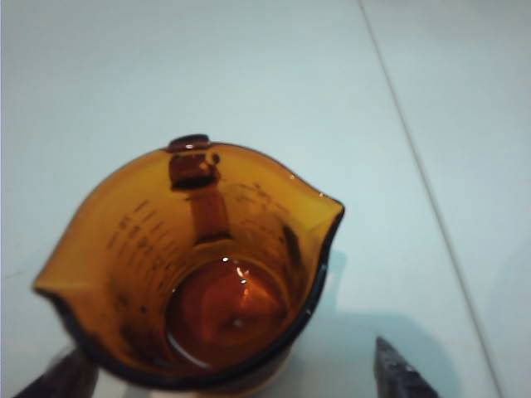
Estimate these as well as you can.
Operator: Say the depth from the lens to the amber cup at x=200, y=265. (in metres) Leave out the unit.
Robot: 0.144
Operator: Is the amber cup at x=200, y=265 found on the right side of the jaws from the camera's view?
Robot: No
